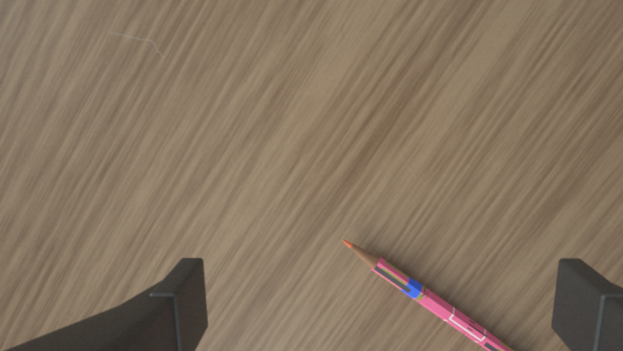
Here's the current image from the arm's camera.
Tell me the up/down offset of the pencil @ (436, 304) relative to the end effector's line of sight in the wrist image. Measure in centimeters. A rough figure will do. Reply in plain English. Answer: Relative to where the jaws point in the wrist view, the pencil @ (436, 304) is 4 cm down.
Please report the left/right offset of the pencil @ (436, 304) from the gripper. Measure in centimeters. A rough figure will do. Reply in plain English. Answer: With respect to the gripper tips, the lateral displacement of the pencil @ (436, 304) is 3 cm to the right.
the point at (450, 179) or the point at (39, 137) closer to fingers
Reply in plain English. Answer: Between the point at (450, 179) and the point at (39, 137), the closer to the fingers is the point at (450, 179).
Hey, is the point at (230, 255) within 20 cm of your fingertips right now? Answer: Yes.
